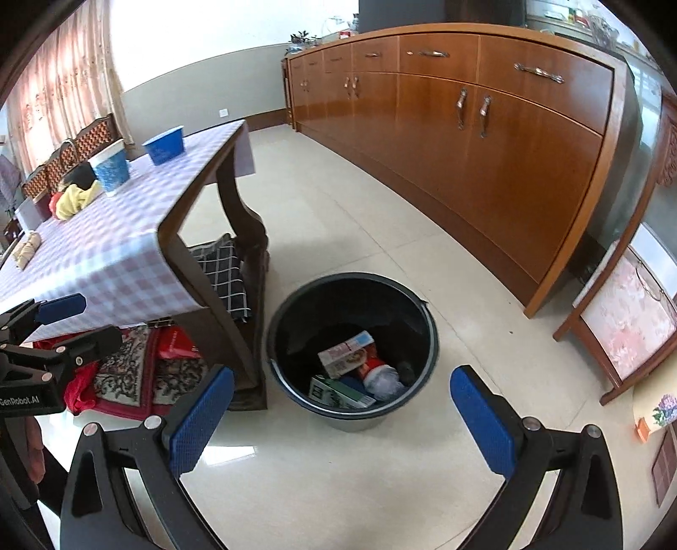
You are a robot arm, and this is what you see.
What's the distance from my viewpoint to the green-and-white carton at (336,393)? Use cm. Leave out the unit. 46.7
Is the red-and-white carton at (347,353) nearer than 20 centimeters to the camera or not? no
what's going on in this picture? a gripper with blue pads is held over a black bucket with some packaging in it, on a shiny tiled floor between a table with a checked cloth and a long wooden cabinet.
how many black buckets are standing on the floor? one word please one
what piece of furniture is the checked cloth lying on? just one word table
